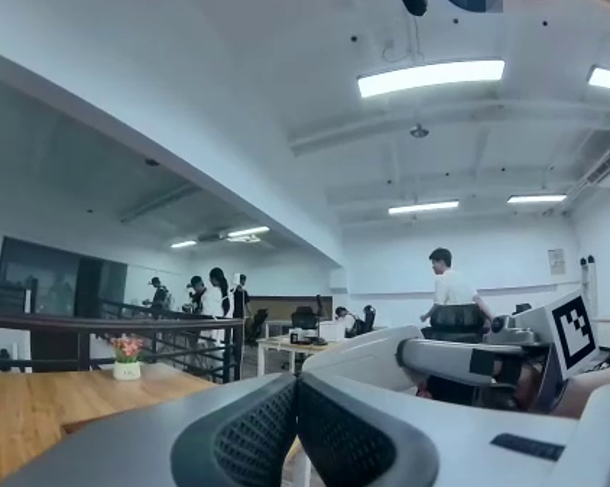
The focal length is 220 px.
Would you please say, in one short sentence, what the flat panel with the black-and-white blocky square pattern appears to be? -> It appears to be a visual fiducial marker, similar to an AprilTag or ArUco tag.
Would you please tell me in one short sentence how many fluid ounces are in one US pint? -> There are 16 US fluid ounces in one US pint.
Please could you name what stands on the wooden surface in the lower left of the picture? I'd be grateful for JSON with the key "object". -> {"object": "small white pot of flowers"}
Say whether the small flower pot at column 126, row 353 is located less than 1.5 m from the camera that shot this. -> Yep
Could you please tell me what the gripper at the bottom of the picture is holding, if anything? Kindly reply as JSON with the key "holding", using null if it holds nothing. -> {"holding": null}
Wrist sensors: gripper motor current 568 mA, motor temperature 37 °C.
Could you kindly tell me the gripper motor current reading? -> 568 mA
